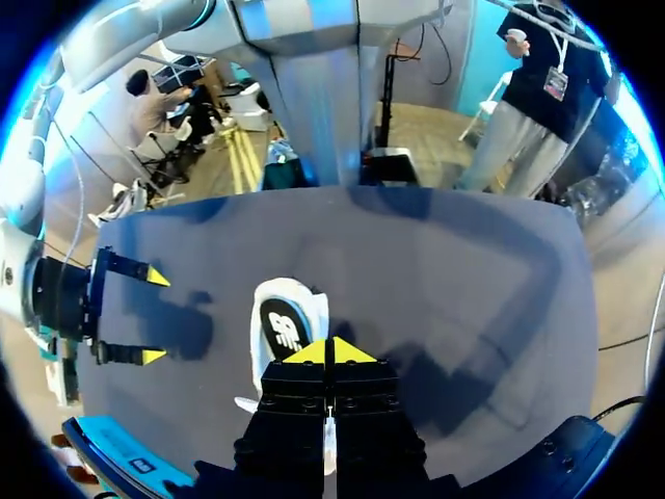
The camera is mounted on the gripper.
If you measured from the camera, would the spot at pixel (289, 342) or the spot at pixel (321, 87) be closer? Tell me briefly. the spot at pixel (289, 342)
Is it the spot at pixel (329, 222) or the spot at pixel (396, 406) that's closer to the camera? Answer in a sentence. The spot at pixel (396, 406) is closest.
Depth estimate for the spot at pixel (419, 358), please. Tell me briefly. Roughly 11 in from the viewpoint.
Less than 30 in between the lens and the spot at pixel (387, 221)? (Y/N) Y
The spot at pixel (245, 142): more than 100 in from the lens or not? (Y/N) N
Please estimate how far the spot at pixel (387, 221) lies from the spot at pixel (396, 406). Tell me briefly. Approximately 13 in.
